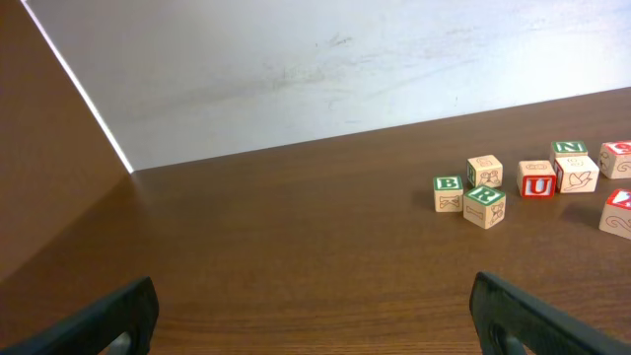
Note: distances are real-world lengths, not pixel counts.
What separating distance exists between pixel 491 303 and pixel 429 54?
0.530 m

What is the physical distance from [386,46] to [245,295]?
0.442 m

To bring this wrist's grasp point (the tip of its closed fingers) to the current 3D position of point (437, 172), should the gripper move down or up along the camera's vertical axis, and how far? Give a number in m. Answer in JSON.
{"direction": "up", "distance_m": 0.043}

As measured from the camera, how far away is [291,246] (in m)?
0.387

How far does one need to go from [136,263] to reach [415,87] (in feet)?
1.703

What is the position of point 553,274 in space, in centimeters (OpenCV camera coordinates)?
(20.6, 8.3, 27.5)

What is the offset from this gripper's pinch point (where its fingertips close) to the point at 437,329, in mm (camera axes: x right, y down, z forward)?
(98, 89, 162)

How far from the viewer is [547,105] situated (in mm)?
547

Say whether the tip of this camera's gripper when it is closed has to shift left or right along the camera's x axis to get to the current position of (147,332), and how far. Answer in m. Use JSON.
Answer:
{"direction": "left", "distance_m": 0.046}

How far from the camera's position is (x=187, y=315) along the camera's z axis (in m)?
0.330

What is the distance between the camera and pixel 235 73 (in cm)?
58.5

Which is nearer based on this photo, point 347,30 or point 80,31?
point 347,30

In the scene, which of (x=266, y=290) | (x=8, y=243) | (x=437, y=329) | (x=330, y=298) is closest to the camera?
(x=437, y=329)

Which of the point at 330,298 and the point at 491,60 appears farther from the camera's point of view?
the point at 491,60

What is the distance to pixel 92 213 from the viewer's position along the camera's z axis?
23.26 inches

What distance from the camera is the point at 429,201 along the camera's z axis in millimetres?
397

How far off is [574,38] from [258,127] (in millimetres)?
554

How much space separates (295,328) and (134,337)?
228 millimetres

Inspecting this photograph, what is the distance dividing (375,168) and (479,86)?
0.248 metres

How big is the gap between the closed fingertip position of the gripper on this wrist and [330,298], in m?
0.229

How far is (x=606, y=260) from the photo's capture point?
0.275 m

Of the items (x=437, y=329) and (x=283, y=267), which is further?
(x=283, y=267)

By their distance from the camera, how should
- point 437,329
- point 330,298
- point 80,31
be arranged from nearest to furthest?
point 437,329 → point 330,298 → point 80,31

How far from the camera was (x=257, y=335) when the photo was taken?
0.291 m

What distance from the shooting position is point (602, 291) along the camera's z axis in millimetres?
253

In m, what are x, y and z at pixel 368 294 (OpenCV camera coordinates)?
(0.048, 0.109, 0.302)

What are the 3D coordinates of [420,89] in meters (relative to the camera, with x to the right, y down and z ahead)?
(0.184, -0.159, 0.568)
